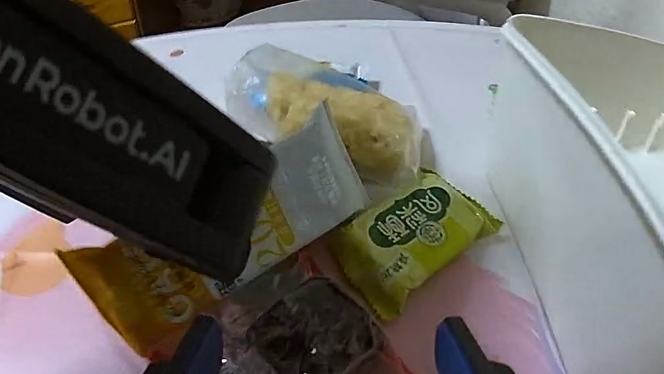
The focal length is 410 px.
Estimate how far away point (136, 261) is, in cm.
13.3
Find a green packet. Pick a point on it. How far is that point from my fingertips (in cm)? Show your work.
Where the fingertips would meet: pixel (332, 329), depth ≈ 12.9 cm
Green packet: pixel (411, 236), depth ≈ 17.3 cm
Ahead = object depth − fingertip depth = 17.3 − 12.9 = 4.4 cm
Right of the fingertips ≈ 3.4 cm
Down from the fingertips ≈ -2.8 cm
Straight-line distance = √(ahead² + right² + down²) = √(4.4² + 3.4² + (-2.8)²) = 6.2 cm
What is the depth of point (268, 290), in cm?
15.8
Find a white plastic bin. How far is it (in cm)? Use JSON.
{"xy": [642, 336], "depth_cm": 9.3}
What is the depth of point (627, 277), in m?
0.102
